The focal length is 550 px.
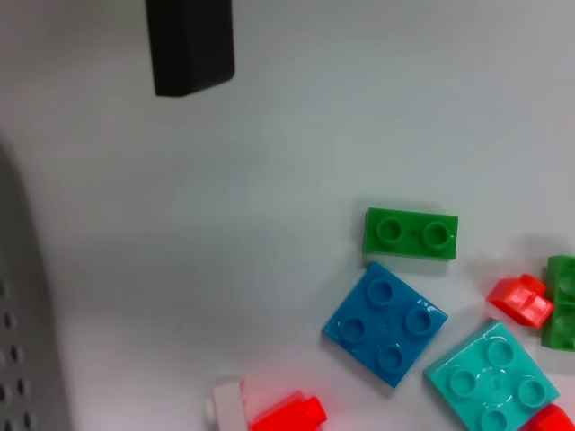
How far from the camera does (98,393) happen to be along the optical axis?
7.82 inches

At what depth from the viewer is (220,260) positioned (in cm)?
20.2

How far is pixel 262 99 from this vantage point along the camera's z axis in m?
0.208

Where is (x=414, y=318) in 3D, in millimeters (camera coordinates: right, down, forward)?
(45, 34, 186)

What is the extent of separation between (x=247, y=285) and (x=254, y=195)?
3.4 cm

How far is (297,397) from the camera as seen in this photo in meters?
0.186

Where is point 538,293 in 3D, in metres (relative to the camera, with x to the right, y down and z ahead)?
(0.084, 0.024, 0.181)

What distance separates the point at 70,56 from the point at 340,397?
0.164m

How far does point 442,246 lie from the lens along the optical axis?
18.5 centimetres

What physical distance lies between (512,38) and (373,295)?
0.359 feet

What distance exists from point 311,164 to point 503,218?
0.235 feet

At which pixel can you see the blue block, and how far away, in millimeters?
(386, 324), 186 millimeters

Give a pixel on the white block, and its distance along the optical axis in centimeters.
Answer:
(229, 405), 18.3 centimeters

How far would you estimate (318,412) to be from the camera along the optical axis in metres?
0.183

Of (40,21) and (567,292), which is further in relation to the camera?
(40,21)

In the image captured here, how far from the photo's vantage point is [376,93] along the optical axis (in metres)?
0.206

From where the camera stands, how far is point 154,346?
7.85 inches
